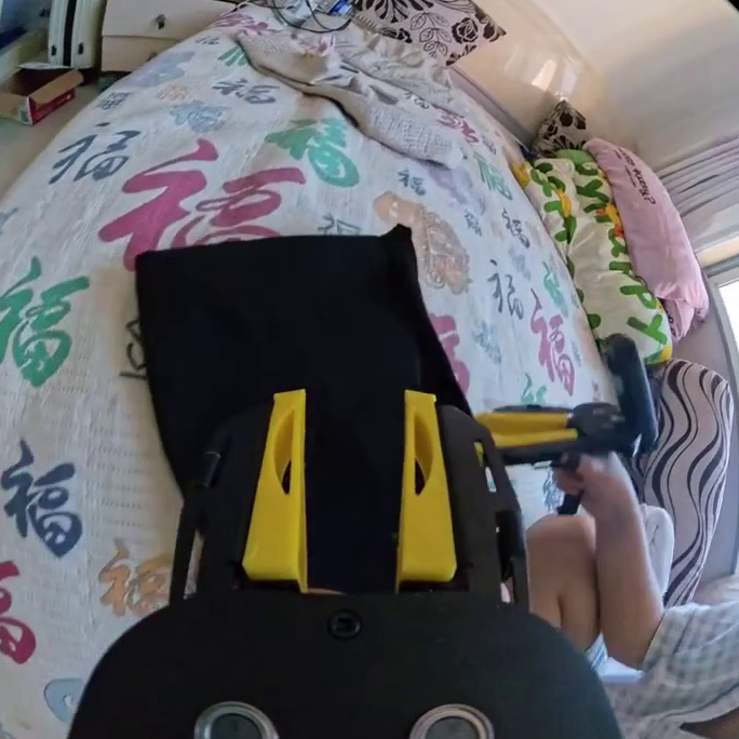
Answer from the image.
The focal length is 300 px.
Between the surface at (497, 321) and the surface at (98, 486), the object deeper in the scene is the surface at (497, 321).
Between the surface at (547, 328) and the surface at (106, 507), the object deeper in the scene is the surface at (547, 328).
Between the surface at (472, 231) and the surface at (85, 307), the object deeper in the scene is the surface at (472, 231).
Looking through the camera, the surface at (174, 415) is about 8.2 in away.
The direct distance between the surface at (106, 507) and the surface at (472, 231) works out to 27.2 in.
